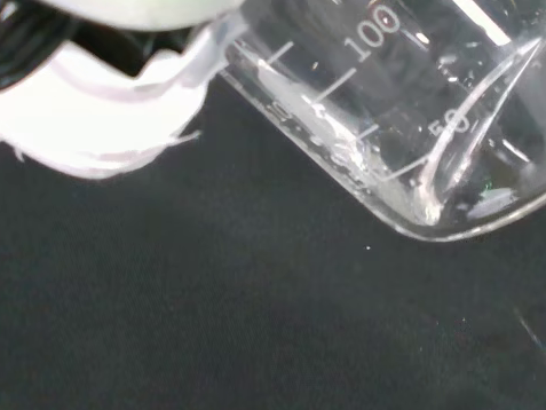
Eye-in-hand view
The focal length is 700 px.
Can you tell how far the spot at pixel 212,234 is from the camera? About 24 centimetres.
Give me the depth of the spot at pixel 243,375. It's 23 centimetres away.
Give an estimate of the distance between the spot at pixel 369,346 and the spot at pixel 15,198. My estimate is 13 centimetres.
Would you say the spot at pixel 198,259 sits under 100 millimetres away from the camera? No.
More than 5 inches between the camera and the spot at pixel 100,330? Yes.
